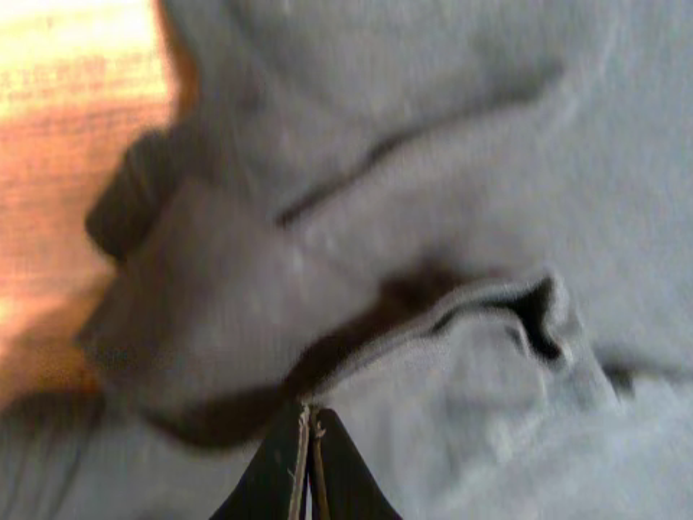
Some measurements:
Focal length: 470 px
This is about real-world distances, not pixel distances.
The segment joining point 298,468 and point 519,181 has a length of 111 mm.
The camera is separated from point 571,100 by 143 mm.
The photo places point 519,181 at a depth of 145 mm.
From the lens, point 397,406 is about 150 mm away.
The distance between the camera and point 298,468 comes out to 68 mm.
